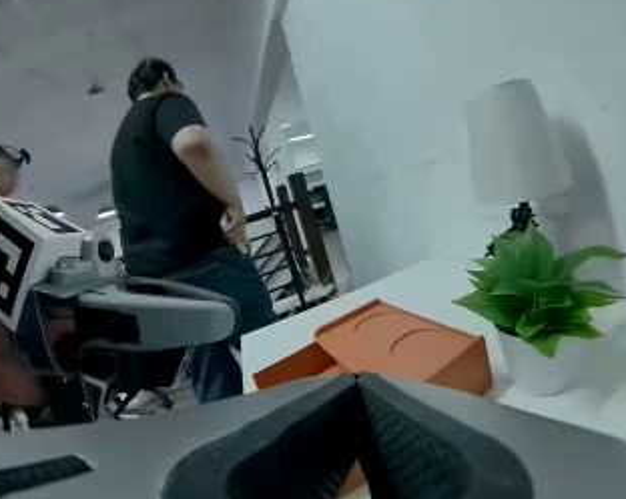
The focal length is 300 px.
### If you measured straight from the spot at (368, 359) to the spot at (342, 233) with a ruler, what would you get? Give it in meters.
approx. 1.418 meters

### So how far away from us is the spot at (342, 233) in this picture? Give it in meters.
approx. 1.791 meters

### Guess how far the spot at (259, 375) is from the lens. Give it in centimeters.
approx. 48.4 centimeters

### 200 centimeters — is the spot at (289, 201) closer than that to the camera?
no

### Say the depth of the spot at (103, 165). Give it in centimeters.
approx. 443.4 centimeters

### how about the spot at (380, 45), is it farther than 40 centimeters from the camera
yes

